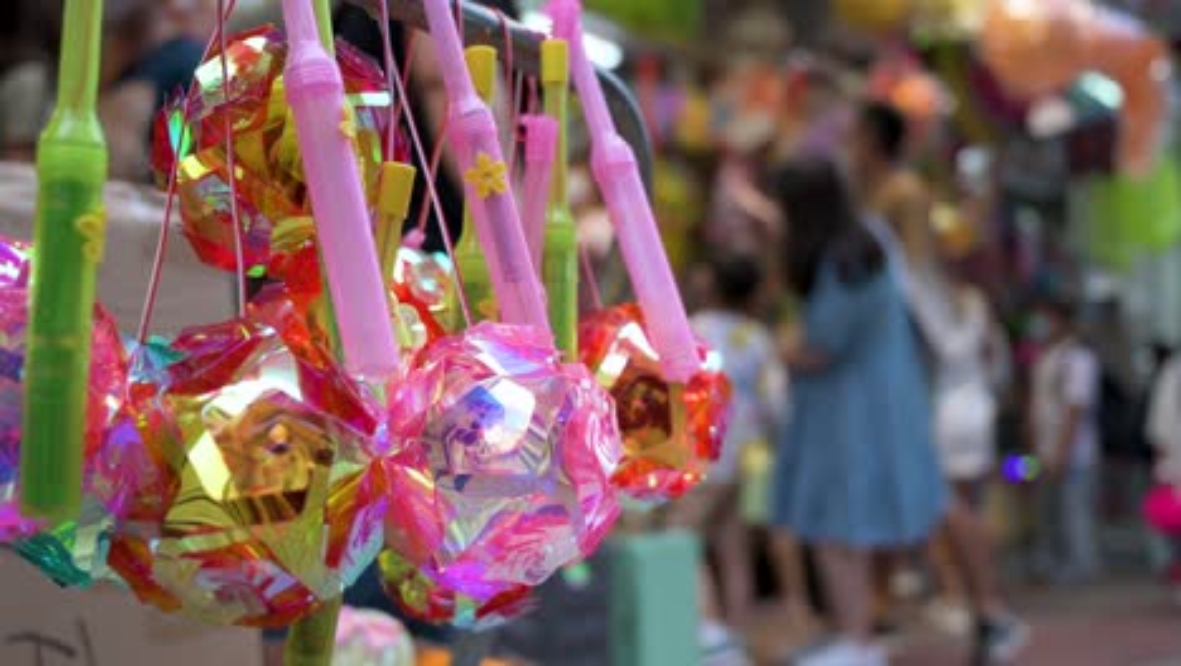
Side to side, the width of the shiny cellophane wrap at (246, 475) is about 0.5ft.
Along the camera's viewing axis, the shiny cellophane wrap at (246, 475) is 4.0ft out.
